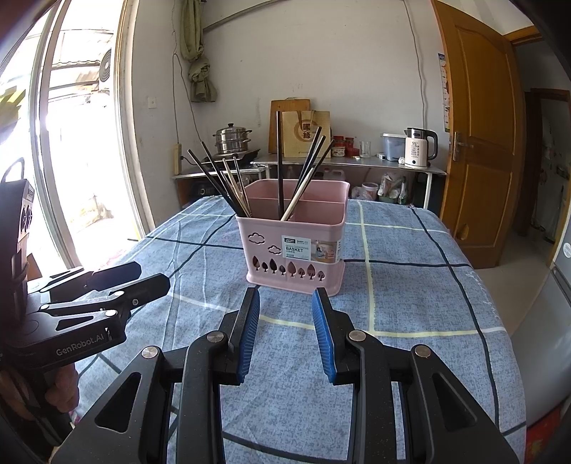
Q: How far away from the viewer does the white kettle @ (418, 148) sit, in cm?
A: 99.4 cm
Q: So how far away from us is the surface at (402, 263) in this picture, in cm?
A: 34.6 cm
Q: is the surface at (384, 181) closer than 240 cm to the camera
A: yes
